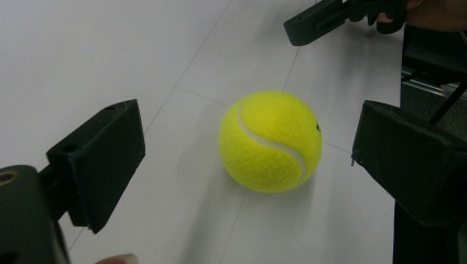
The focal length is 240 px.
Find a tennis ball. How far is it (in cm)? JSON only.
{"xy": [270, 133], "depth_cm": 13.0}
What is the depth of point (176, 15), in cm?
26.3
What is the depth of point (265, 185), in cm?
13.9
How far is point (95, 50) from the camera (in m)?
0.230
